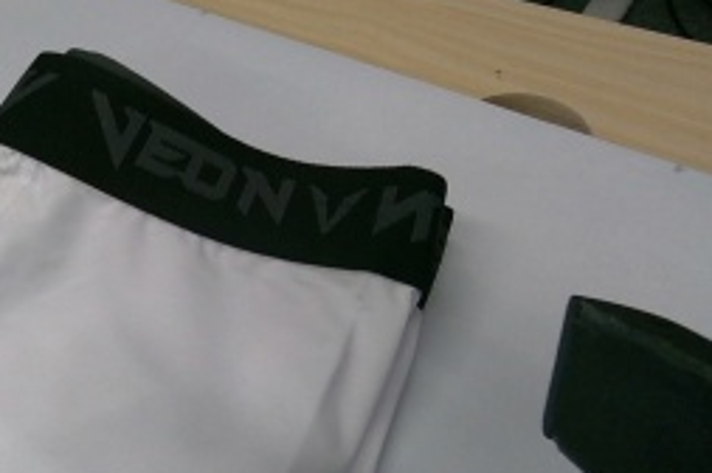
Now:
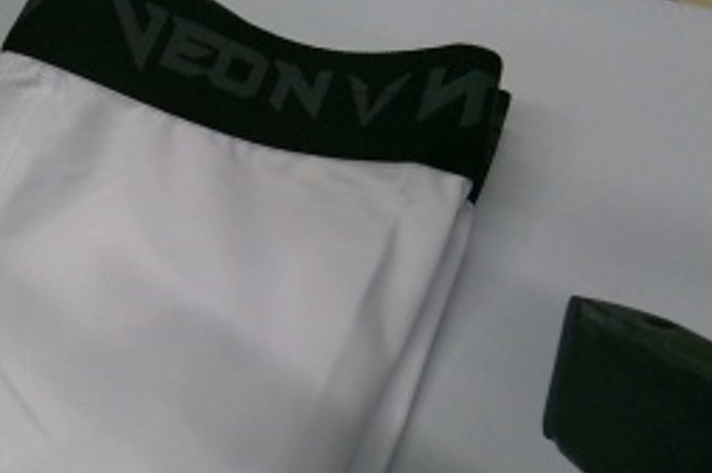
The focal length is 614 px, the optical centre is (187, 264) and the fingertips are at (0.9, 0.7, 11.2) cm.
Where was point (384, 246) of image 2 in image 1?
[342, 347]
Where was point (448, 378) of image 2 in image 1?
out of view
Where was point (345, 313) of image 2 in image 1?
[306, 410]
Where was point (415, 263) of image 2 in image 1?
[370, 364]
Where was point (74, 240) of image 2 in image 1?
[43, 325]
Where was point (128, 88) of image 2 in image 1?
[104, 184]
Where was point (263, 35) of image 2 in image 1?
[234, 143]
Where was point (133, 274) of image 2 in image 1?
[102, 362]
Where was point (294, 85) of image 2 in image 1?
[259, 192]
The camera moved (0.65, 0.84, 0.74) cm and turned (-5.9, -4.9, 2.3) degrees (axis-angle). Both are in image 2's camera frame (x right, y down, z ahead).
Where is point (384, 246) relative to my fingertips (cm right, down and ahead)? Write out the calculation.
Match in image 1: (342, 347)
Lens distortion: small
Corrected for the turn = (342, 347) rotated by (5.9, 4.9, -2.3) degrees = (400, 277)
Disparity in y = 277 - 246 = 31 px
Pixels from centre = 277 - 264 = 13 px
Depth = (focal length * move down - pixels from centre * move ahead) / disparity = (614 * 0.84 - 13 * 0.74) / 31 = (515.76 - 9.62) / 31 = 506.14 / 31 = 16.3 cm
Right of the camera = (x - centre x) * depth / focal length = (384 - 187) * 16.3 / 614 = 5.2 cm
Down from the camera = (y - centre y) * depth / focal length = (246 - 264) * 16.3 / 614 = -0.5 cm
From the fingertips = (right, down, depth) - fingertips = (5.2, -0.5, 16.3) - (0.9, 0.7, 11.2) = (4.3, -1.2, 5.1) cm
If I closed now, would that point be between the fingertips? no
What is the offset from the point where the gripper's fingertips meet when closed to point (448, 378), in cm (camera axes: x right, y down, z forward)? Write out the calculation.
Match in image 1: out of view, so can't triangulate
Depth by eye ~ 14.8 cm
Right of the camera = (x - centre x) * depth / focal length = (448 - 187) * 14.8 / 614 = 6.3 cm
Down from the camera = (y - centre y) * depth / focal length = (378 - 264) * 14.8 / 614 = 2.7 cm
From the fingertips = (right, down, depth) - fingertips = (6.3, 2.7, 14.8) - (0.9, 0.7, 11.2) = (5.4, 2.0, 3.6) cm
If I closed now, would that point be between the fingertips? no
